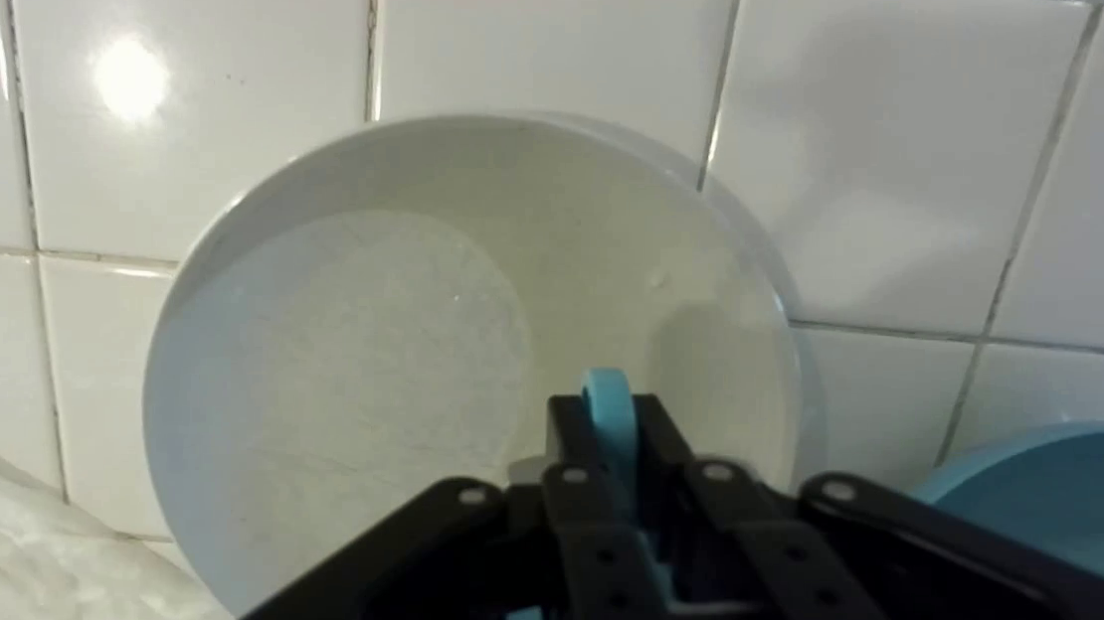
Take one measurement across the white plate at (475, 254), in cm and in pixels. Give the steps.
Actual size ~ 19.9 cm
Opposite edges: (144, 406), (754, 264)
Apparent size = sqrt((754 - 144)**2 + (406 - 264)**2) = 626 px
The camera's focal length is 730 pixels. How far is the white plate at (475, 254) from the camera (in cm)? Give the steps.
Distance = focal length * actual size / apparent size = 730 * 19.9 / 626 = 23.2 cm
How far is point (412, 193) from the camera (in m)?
0.227
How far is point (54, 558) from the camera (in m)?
0.286
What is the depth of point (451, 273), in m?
0.244
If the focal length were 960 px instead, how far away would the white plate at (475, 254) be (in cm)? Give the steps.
Distance = focal length * actual size / apparent size = 960 * 19.9 / 626 = 30.5 cm
